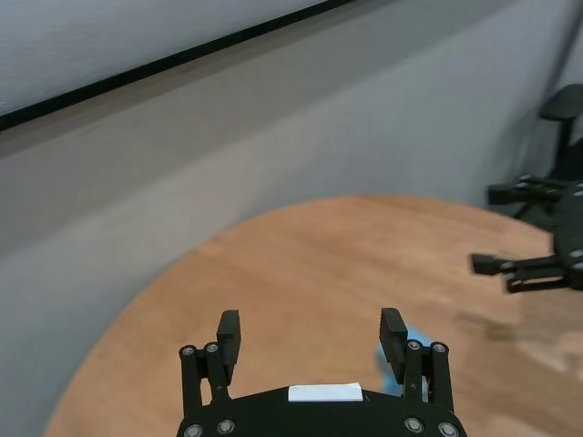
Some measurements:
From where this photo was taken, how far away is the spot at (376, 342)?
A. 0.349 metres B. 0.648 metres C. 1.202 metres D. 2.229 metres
A

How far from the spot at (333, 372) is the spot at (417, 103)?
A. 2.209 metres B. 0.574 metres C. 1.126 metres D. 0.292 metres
B

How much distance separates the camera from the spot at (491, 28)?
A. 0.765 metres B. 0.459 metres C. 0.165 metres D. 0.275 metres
A

